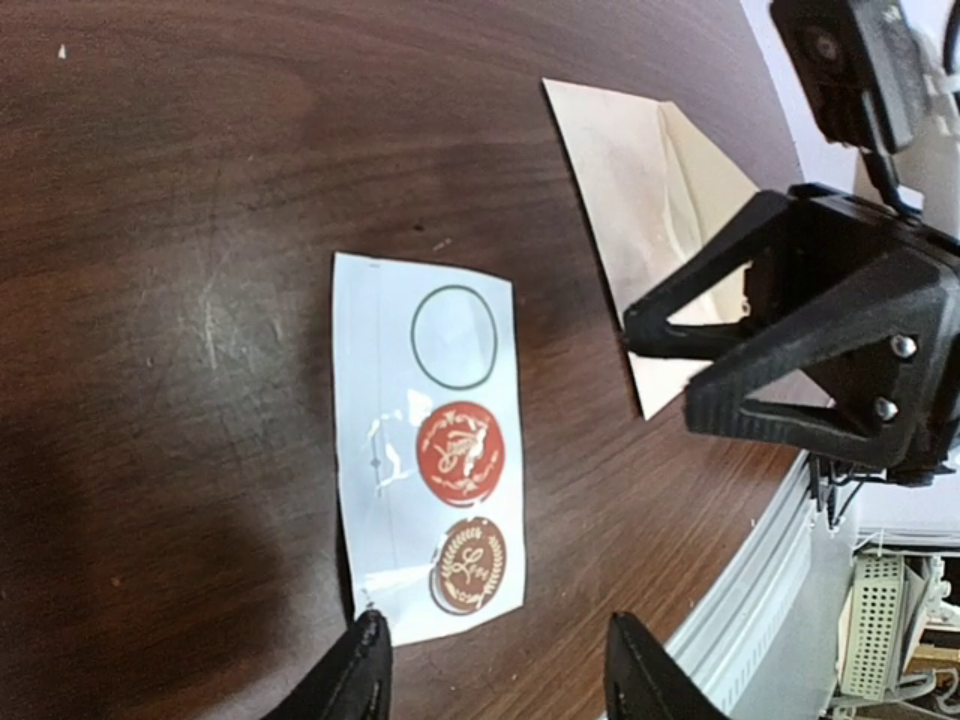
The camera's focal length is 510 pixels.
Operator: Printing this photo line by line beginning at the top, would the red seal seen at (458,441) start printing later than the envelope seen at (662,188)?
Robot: yes
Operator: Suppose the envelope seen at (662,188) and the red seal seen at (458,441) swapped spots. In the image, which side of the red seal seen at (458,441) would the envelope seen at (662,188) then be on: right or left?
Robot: left
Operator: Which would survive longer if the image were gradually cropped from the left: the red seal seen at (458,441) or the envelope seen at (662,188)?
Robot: the envelope
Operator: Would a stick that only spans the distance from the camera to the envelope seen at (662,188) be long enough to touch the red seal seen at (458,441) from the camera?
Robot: yes
